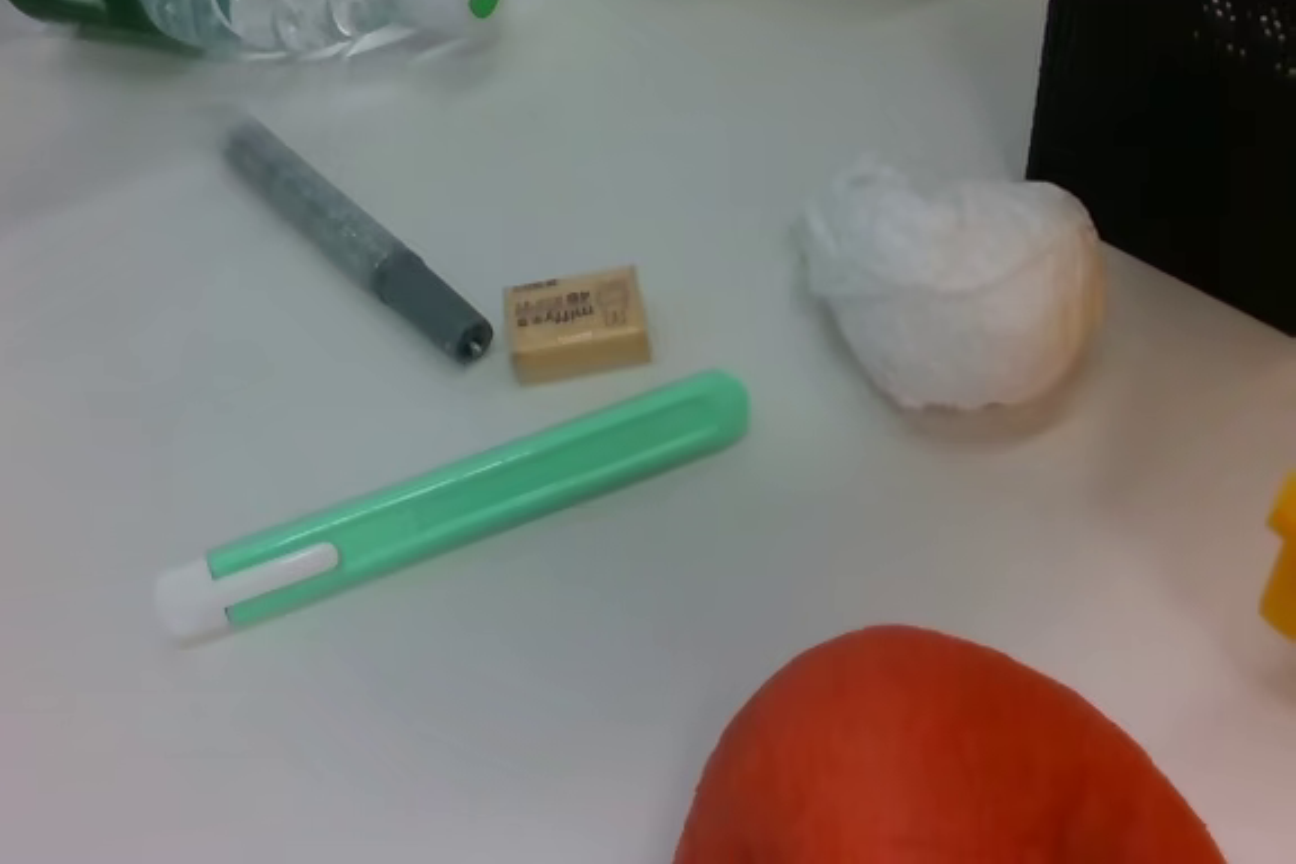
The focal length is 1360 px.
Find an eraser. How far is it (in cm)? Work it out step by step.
Position in the image: (572, 325)
Edge pixels: (510, 338), (644, 312)
Size in pixels = sqrt((644 - 510)**2 + (338 - 312)**2) = 136 px
Actual size ~ 3.1 cm
Depth = focal length * actual size / size in pixels = 1360 * 3.1 / 136 = 31.0 cm
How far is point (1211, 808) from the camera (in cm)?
22.8
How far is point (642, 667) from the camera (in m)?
0.259
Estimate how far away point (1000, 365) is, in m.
0.267
